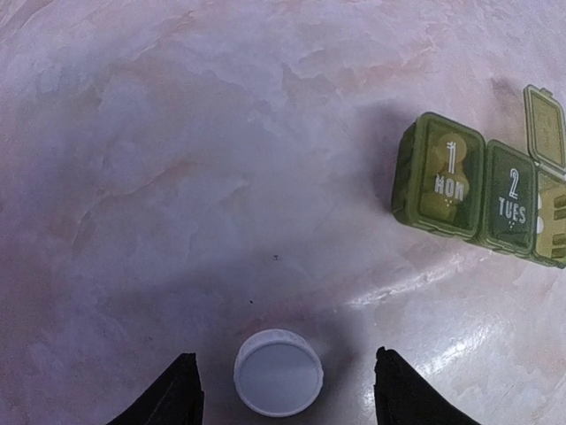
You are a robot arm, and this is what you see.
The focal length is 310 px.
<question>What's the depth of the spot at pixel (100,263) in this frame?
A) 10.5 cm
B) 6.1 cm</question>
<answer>A</answer>
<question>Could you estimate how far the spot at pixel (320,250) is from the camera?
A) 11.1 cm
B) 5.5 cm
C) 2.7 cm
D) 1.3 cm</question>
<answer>A</answer>
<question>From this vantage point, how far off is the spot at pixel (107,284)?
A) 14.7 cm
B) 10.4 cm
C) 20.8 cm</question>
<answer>B</answer>
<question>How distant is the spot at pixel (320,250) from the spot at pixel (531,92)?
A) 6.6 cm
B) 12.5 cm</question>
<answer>B</answer>
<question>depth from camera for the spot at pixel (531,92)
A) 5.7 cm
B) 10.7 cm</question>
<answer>B</answer>
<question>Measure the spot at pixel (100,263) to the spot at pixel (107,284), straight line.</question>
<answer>0.9 cm</answer>
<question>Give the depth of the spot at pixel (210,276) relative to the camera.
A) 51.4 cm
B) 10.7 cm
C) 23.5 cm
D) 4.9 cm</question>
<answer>B</answer>
